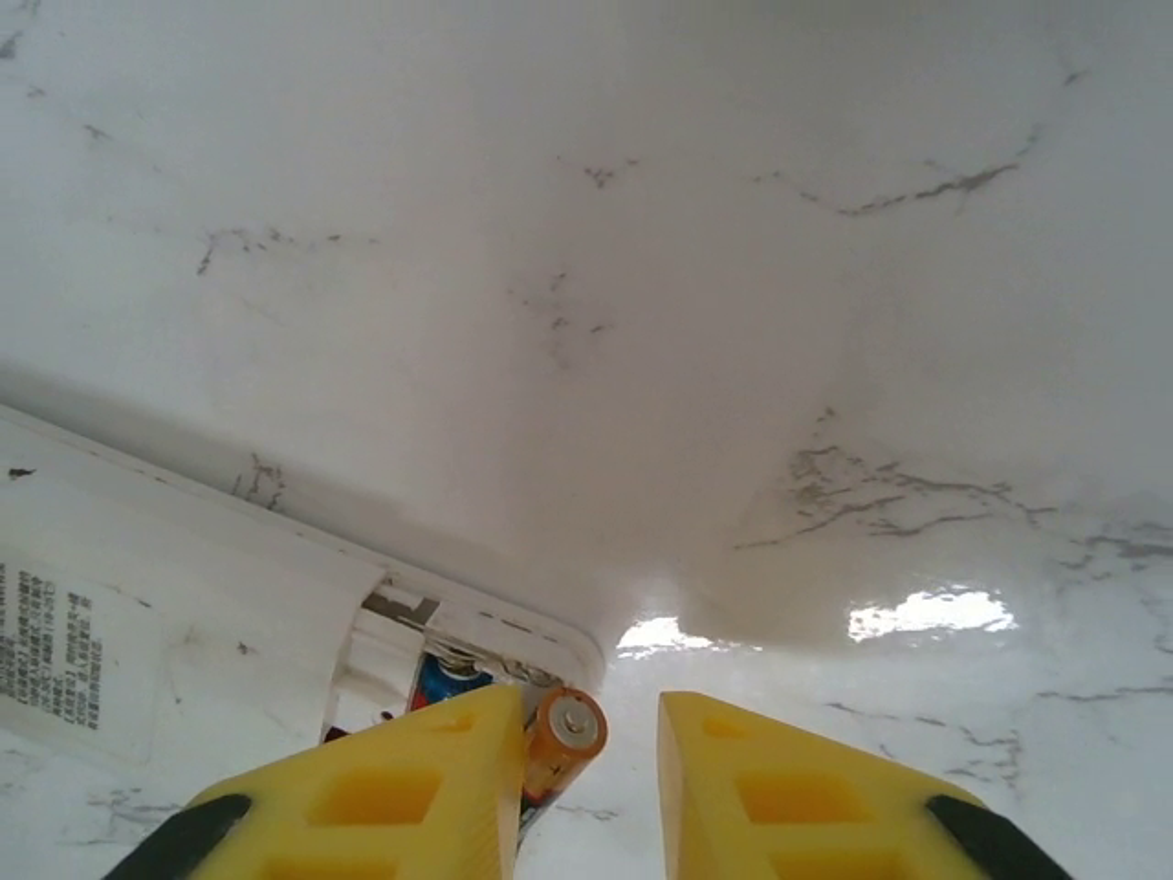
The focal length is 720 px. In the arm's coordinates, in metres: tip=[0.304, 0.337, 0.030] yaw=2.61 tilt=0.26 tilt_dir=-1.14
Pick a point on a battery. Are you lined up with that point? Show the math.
Battery: at (563, 730)
Where the gripper would land: (590, 724)
Error right in the image ≈ -0.002 m
Error up in the image ≈ 0.000 m
Image right, in the arm's axes = (cos(yaw), sin(yaw)) = (cos(2.61), sin(2.61)) = (-0.862, 0.507)
Image up, in the arm's axes = (-sin(yaw), cos(yaw)) = (-0.507, -0.862)
Move = error right * image right + error up * image up = -0.002 * (-0.862, 0.507) + 0.000 * (-0.507, -0.862) = (0.002, -0.001) m
New position = tip + move = (0.304, 0.337) + (0.002, -0.001) = (0.306, 0.336) m
Length of the move = sqrt(0.002^2 + (-0.001)^2) = 0.002 m
Lined up (within 0.02 m)? 0.002 < 0.02, so yes
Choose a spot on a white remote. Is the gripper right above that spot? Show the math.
White remote: at (220, 587)
Where the gripper would land: (590, 724)
Error right in the image ≈ -0.054 m
Error up in the image ≈ 0.012 m
Image right, in the arm's axes = (cos(yaw), sin(yaw)) = (cos(2.61), sin(2.61)) = (-0.862, 0.507)
Image up, in the arm's axes = (-sin(yaw), cos(yaw)) = (-0.507, -0.862)
Move = error right * image right + error up * image up = -0.054 * (-0.862, 0.507) + 0.012 * (-0.507, -0.862) = (0.040, -0.038) m
New position = tip + move = (0.304, 0.337) + (0.040, -0.038) = (0.344, 0.299) m
Length of the move = sqrt(0.040^2 + (-0.038)^2) = 0.055 m
Lined up (within 0.02 m)? 0.055 >= 0.02, so no
